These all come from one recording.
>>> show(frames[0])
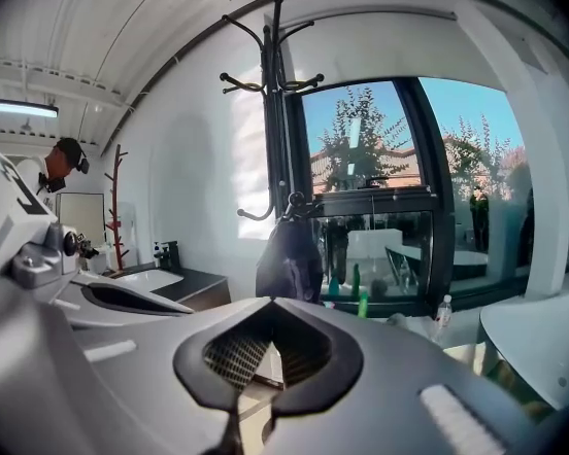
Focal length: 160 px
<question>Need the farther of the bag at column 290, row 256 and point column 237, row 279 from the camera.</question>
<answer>Point column 237, row 279</answer>
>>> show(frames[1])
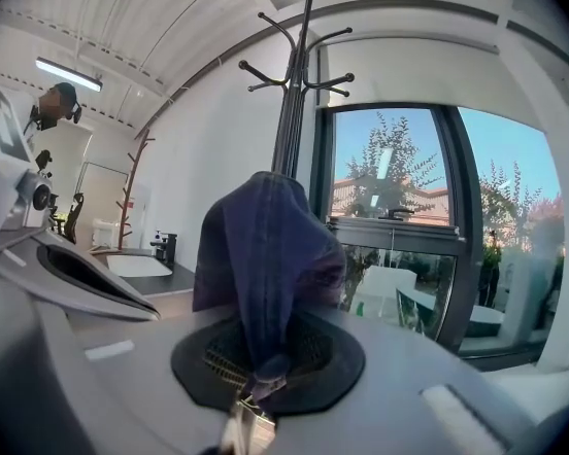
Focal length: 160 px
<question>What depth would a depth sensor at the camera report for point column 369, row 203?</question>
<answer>28.0 inches</answer>
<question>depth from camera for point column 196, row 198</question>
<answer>31.2 inches</answer>
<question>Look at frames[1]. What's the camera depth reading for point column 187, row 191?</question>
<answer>33.5 inches</answer>
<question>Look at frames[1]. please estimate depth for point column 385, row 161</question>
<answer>27.3 inches</answer>
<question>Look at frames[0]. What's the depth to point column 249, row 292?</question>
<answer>27.1 inches</answer>
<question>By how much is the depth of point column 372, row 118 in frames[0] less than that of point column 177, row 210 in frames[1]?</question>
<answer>6.2 inches</answer>
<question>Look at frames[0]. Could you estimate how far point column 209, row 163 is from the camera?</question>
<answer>28.6 inches</answer>
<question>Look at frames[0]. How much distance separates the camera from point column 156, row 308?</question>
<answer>3.6 inches</answer>
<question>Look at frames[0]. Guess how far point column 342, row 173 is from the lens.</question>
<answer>31.8 inches</answer>
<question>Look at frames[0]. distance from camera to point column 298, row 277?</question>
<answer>8.3 inches</answer>
